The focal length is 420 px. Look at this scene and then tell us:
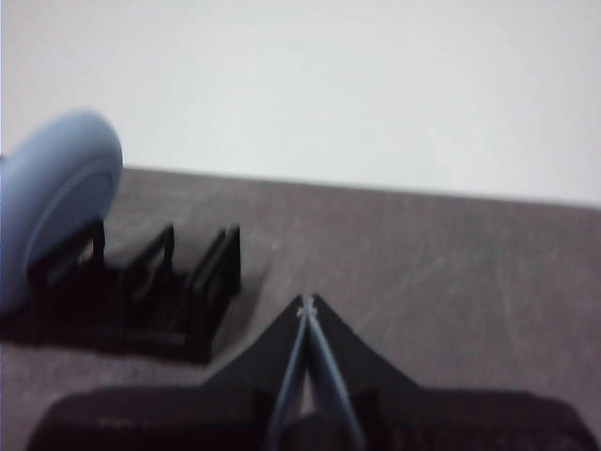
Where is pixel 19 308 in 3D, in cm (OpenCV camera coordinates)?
(-24.1, 7.1, 35.5)

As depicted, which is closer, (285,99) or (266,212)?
(266,212)

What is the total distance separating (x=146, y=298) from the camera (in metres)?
0.402

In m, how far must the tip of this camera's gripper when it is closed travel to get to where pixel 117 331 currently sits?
0.274

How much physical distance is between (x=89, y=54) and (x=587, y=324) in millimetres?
863

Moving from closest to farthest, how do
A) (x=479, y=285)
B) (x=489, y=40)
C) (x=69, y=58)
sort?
(x=479, y=285)
(x=489, y=40)
(x=69, y=58)

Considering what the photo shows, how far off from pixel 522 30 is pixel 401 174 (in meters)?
0.300

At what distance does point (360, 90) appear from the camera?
75.3cm

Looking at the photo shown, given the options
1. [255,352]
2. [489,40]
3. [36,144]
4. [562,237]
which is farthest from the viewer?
[489,40]

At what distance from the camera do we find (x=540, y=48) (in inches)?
27.45

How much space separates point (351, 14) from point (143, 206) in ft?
1.514

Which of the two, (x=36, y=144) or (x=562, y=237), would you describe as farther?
(x=562, y=237)

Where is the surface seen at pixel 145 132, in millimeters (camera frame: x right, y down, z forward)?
(-313, -176, 817)

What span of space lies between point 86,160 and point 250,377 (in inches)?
12.50

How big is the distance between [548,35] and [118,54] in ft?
2.413

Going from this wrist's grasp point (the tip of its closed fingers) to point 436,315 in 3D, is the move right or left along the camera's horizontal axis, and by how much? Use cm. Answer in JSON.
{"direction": "right", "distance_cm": 13.1}

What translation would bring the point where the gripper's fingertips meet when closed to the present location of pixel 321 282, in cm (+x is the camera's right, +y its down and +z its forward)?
(1.6, 4.0, 34.7)

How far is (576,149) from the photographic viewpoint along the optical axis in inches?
29.64

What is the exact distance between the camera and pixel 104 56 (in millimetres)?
771

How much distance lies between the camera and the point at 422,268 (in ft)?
1.709

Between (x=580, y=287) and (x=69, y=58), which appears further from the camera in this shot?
(x=69, y=58)

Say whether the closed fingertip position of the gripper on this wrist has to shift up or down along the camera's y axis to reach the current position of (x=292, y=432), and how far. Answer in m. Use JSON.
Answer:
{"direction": "down", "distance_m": 0.021}

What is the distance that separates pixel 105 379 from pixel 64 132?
0.191 meters

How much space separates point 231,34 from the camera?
2.418ft

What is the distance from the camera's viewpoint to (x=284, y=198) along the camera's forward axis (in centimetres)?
72.1

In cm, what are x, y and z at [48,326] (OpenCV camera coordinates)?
(-21.6, 8.5, 35.4)

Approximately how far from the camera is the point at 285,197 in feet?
2.383
